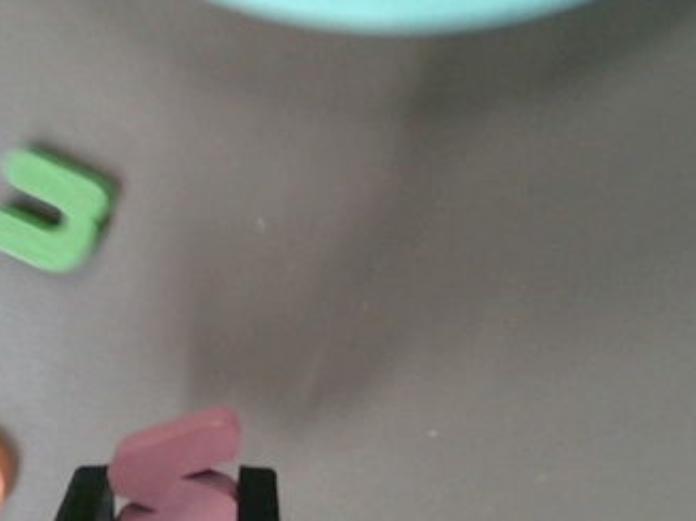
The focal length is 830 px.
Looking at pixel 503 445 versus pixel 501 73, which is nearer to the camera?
pixel 501 73

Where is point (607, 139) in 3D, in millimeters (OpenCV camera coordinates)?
(55, -26, 185)

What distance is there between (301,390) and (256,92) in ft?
0.23

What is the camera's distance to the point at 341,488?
0.20 metres

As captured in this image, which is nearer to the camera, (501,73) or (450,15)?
(450,15)

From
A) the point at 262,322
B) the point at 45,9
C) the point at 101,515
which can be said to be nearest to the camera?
the point at 101,515

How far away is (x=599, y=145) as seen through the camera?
0.18 meters

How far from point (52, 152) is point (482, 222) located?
97 mm

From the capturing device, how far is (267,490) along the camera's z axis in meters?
0.15

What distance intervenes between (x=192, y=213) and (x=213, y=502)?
6.8cm

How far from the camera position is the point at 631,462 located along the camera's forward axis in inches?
8.04

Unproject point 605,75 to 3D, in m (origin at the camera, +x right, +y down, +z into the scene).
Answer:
(0.054, -0.040, 0.182)

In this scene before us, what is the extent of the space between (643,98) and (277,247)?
3.33 inches

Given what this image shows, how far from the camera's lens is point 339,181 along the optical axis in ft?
0.60

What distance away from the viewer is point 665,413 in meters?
0.20

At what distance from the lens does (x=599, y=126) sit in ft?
0.60

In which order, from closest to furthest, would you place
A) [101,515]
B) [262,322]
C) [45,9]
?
[101,515] → [45,9] → [262,322]

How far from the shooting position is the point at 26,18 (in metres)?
0.17

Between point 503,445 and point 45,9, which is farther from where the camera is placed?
point 503,445

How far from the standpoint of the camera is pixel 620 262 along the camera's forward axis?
19.2cm

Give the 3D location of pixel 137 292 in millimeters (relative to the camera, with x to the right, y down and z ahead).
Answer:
(-49, 7, 186)

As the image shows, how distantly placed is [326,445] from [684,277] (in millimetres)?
89
